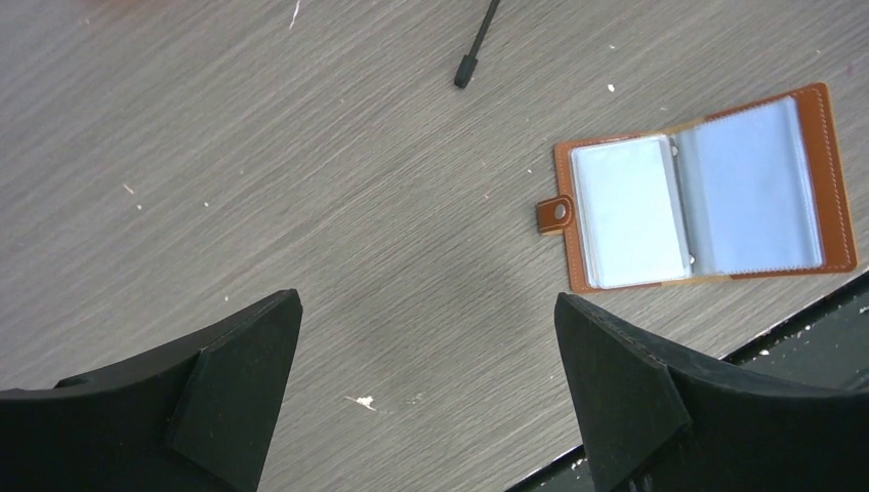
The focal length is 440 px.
Which way should the camera turn, left or right, for the card holder at x=704, y=200 to still be visible after whatever is at the centre of the current view has left the frame? Answer: right
Is the pixel column number of the card holder at x=704, y=200 higher than that of the image's centre column? Answer: yes
